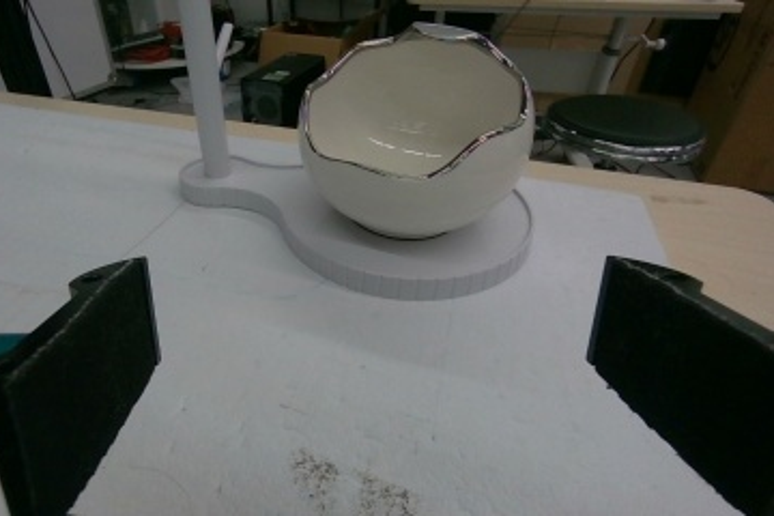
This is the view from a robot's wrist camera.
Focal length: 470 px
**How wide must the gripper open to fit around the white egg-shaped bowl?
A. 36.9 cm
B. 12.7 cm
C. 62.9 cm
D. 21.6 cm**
B. 12.7 cm

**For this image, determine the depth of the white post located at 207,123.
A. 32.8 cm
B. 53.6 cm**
A. 32.8 cm

